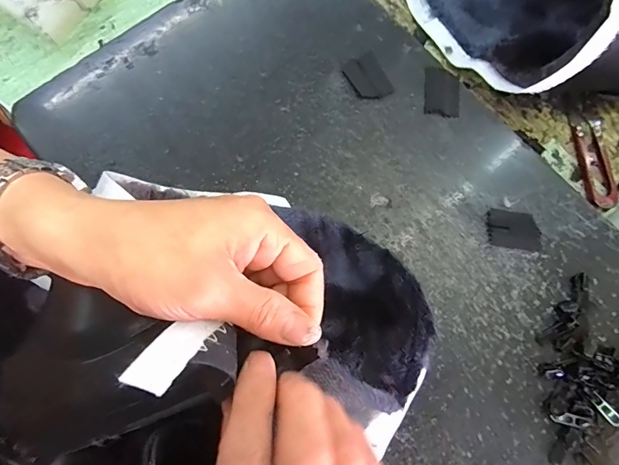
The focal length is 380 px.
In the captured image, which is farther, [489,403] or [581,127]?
[581,127]

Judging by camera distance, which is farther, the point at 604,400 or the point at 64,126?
the point at 64,126

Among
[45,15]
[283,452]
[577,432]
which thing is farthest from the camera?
[45,15]

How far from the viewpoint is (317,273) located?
17.7cm

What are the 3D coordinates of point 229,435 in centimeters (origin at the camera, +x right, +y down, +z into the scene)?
(-2.9, 7.5, 14.1)

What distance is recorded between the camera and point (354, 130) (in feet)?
1.020

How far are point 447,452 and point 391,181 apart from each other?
0.193 m

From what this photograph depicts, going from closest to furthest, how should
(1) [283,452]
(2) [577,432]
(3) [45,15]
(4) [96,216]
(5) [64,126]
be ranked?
(1) [283,452] < (4) [96,216] < (2) [577,432] < (5) [64,126] < (3) [45,15]

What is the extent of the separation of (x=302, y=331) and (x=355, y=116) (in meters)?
0.205

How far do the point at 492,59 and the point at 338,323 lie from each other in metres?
0.260

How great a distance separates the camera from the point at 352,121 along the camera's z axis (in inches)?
12.30

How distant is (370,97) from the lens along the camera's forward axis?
31.8cm

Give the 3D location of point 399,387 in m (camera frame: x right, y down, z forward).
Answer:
(0.053, 0.091, 0.229)

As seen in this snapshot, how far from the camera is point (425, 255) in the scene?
29.0 cm

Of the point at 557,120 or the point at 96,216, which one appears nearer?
the point at 96,216

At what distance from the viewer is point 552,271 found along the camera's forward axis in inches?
11.31

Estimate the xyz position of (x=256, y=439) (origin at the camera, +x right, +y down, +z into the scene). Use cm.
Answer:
(-1.9, 7.4, 13.8)

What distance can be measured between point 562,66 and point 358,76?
14.9 centimetres

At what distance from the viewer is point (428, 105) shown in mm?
316

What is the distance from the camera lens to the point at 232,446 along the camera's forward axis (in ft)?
0.453

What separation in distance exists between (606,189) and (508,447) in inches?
8.82

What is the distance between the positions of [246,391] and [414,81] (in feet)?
0.911

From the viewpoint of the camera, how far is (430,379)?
0.879 feet
